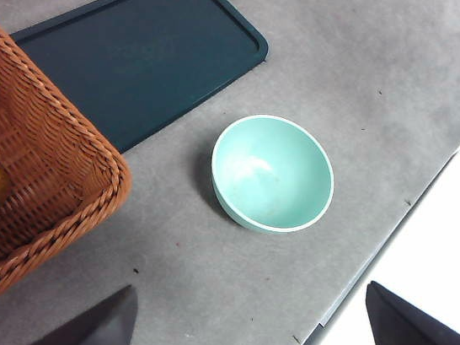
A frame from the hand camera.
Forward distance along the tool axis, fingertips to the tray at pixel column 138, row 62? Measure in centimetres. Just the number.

33.9

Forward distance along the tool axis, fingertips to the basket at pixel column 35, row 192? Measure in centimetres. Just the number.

20.6

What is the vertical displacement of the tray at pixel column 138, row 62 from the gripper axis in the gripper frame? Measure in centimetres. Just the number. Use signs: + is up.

+6.7

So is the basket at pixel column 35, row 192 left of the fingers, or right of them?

left

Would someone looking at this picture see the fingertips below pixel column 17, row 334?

no

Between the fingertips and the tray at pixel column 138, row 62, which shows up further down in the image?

the fingertips

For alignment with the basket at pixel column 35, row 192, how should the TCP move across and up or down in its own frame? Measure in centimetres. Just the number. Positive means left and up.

[+18.7, -3.7]

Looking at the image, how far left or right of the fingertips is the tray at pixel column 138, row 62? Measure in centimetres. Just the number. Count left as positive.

+12.6

